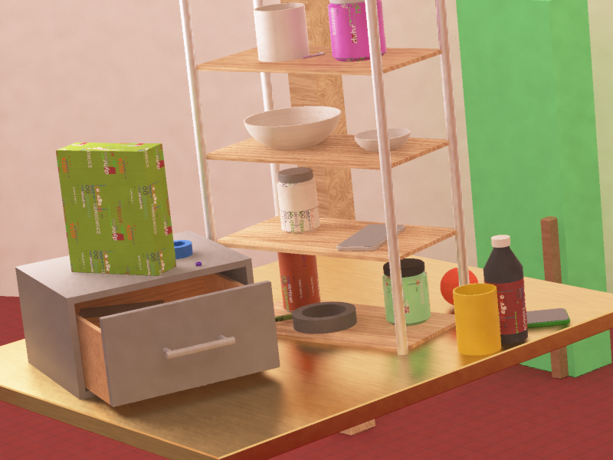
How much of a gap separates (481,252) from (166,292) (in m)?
2.124

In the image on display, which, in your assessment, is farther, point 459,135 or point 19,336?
point 19,336

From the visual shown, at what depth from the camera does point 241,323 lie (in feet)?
10.804

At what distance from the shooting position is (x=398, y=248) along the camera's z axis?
10.947 feet

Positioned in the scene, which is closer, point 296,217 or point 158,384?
point 158,384

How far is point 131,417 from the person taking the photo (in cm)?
320.5

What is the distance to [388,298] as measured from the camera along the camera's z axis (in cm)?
350.3

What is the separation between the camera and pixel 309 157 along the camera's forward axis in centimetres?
343.0

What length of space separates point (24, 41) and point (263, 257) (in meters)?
1.003

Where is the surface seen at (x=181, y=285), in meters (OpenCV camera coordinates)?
(-0.209, 0.093, 3.524)

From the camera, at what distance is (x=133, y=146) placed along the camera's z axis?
10.983ft

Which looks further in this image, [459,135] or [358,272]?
[459,135]

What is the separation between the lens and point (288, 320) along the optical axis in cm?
360.6

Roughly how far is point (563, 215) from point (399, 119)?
83.0cm

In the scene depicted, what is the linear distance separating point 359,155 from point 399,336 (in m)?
0.302

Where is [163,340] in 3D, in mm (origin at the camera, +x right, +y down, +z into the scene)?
(-220, 171, 3240)

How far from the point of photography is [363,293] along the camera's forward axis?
3753 millimetres
